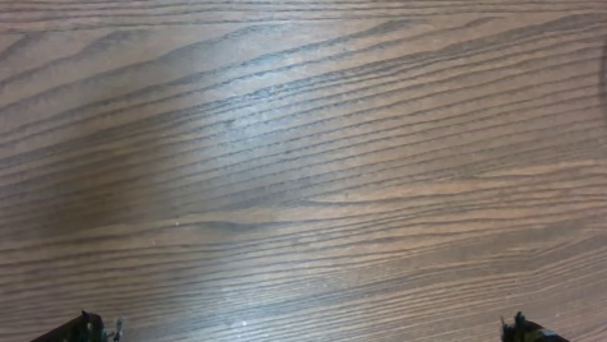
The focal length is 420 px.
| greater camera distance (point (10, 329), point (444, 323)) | Point (444, 323) |
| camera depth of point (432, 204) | 32 cm |
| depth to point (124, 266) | 27 cm |
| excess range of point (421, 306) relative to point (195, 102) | 6 cm |
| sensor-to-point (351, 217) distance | 31 cm |
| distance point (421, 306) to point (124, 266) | 23 cm |
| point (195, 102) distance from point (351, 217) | 14 cm |
